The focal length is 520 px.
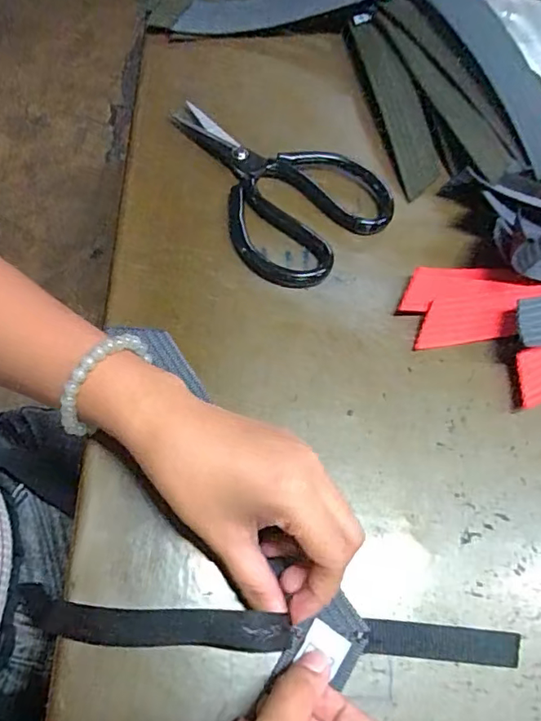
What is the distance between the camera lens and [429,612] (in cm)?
28.2

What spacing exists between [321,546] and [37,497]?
268 mm

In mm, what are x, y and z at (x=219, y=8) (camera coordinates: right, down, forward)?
(-48, -316, 471)

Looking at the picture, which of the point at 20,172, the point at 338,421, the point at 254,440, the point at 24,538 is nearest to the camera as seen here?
the point at 254,440

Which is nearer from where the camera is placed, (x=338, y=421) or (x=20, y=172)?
(x=338, y=421)

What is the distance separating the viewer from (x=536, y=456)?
33.2 cm

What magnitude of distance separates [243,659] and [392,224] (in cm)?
30.3

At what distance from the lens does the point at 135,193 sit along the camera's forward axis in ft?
1.283

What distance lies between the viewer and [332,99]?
461mm

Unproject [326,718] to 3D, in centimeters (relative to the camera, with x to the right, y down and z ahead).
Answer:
(2.5, 16.5, 24.4)

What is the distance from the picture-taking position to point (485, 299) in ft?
1.222

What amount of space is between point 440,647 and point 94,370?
8.93 inches

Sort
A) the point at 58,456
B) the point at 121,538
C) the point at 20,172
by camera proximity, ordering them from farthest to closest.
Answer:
1. the point at 20,172
2. the point at 58,456
3. the point at 121,538

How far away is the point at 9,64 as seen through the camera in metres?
1.428

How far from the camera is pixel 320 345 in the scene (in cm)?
34.6

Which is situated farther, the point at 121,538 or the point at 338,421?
the point at 338,421

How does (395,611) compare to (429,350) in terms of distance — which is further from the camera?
(429,350)

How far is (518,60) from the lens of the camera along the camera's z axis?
514 millimetres

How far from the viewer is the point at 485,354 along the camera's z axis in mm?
358

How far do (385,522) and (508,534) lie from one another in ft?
0.227

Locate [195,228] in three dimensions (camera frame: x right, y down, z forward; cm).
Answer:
(-5.6, -9.6, 37.6)

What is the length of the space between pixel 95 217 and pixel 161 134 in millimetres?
1103

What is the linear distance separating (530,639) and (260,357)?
209mm
